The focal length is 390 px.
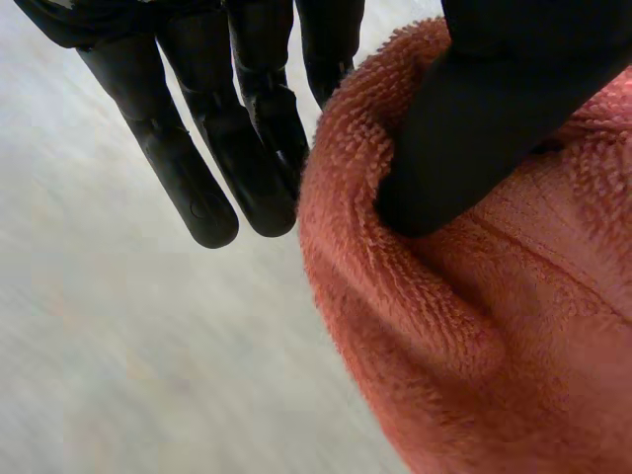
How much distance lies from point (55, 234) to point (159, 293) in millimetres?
186

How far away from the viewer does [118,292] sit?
55.6cm

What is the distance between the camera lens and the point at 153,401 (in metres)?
0.514

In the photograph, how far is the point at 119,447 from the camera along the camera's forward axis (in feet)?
1.623

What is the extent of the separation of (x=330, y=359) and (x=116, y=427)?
29.5 centimetres

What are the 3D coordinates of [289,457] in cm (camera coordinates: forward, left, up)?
(50.5, 3.6, -28.5)

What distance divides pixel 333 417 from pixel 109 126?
22.73 inches

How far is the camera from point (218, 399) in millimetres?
521

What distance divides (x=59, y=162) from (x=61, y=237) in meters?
0.130

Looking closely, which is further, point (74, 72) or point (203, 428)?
point (74, 72)

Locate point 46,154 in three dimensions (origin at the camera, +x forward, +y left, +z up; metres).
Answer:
(0.617, 0.434, 0.138)

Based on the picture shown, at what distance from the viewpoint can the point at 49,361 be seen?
20.50 inches

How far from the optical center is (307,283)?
580mm

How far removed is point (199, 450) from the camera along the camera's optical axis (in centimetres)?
50.0

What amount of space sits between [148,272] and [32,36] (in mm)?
503

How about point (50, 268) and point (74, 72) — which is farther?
point (74, 72)

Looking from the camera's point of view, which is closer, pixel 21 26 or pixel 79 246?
pixel 79 246

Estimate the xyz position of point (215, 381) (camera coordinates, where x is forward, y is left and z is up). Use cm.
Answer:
(52.7, 13.8, -19.3)

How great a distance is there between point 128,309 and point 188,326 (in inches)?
3.48

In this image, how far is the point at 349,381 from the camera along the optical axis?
1.771 feet

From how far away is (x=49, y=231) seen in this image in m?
0.577
